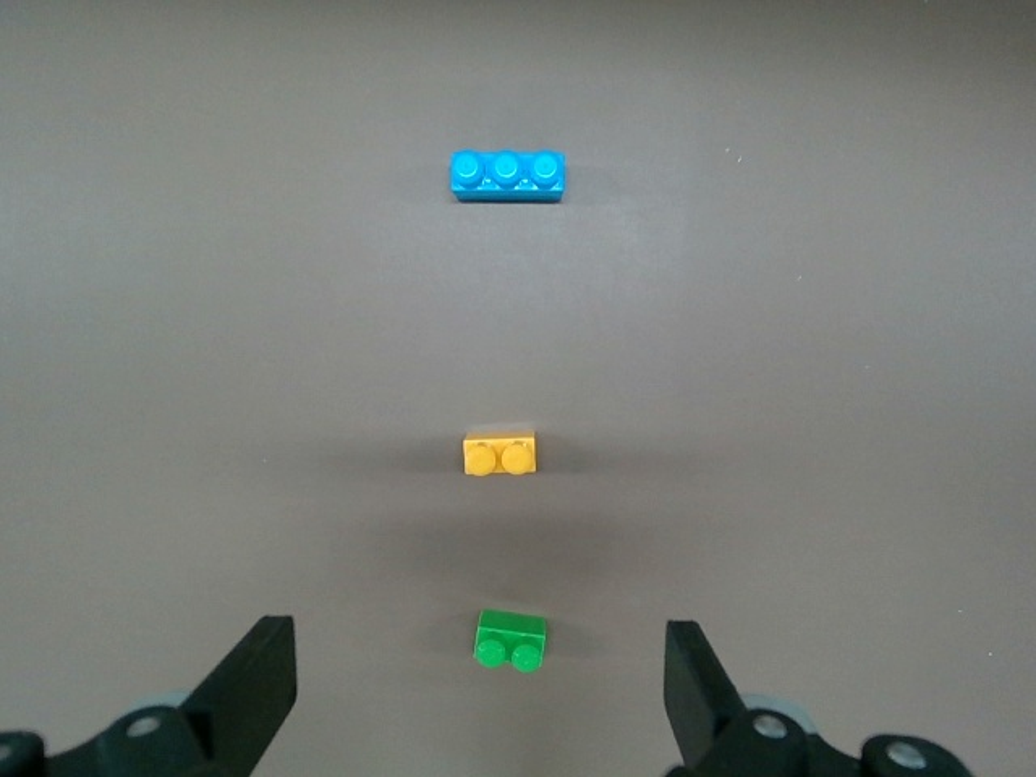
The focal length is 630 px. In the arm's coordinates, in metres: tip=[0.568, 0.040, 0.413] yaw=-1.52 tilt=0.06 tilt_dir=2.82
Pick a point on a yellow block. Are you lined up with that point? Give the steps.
Yellow block: at (497, 452)
Spot straight below the gripper: (522, 397)
Error right in the picture ≈ -0.020 m
Error up in the picture ≈ -0.042 m
Picture right, in the arm's axes = (cos(yaw), sin(yaw)) = (cos(-1.52), sin(-1.52)) = (0.051, -0.999)
Picture up, in the arm's axes = (-sin(yaw), cos(yaw)) = (0.999, 0.051)
Move = error right · picture right + error up · picture up = -0.020 · (0.051, -0.999) + (-0.042) · (0.999, 0.051) = (-0.043, 0.018) m
Target = tip + move = (0.568, 0.040) + (-0.043, 0.018) = (0.525, 0.058) m
Distance to move = √((-0.043)² + 0.018²) = 0.047 m
Lined up (within 0.02 m)? 0.047 ≥ 0.02, so no
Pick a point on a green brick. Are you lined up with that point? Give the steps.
Green brick: at (509, 638)
Spot straight below the gripper: (522, 397)
Error right in the picture ≈ -0.014 m
Error up in the picture ≈ -0.212 m
Picture right, in the arm's axes = (cos(yaw), sin(yaw)) = (cos(-1.52), sin(-1.52)) = (0.051, -0.999)
Picture up, in the arm's axes = (-sin(yaw), cos(yaw)) = (0.999, 0.051)
Move = error right · picture right + error up · picture up = -0.014 · (0.051, -0.999) + (-0.212) · (0.999, 0.051) = (-0.213, 0.003) m
Target = tip + move = (0.568, 0.040) + (-0.213, 0.003) = (0.355, 0.043) m
Distance to move = √((-0.213)² + 0.003²) = 0.213 m
Lined up (within 0.02 m)? 0.213 ≥ 0.02, so no
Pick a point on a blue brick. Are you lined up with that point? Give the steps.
Blue brick: at (483, 177)
Spot straight below the gripper: (522, 397)
Error right in the picture ≈ -0.027 m
Error up in the picture ≈ 0.188 m
Picture right, in the arm's axes = (cos(yaw), sin(yaw)) = (cos(-1.52), sin(-1.52)) = (0.051, -0.999)
Picture up, in the arm's axes = (-sin(yaw), cos(yaw)) = (0.999, 0.051)
Move = error right · picture right + error up · picture up = -0.027 · (0.051, -0.999) + 0.188 · (0.999, 0.051) = (0.186, 0.037) m
Target = tip + move = (0.568, 0.040) + (0.186, 0.037) = (0.754, 0.077) m
Distance to move = √(0.186² + 0.037²) = 0.190 m
Lined up (within 0.02 m)? 0.190 ≥ 0.02, so no
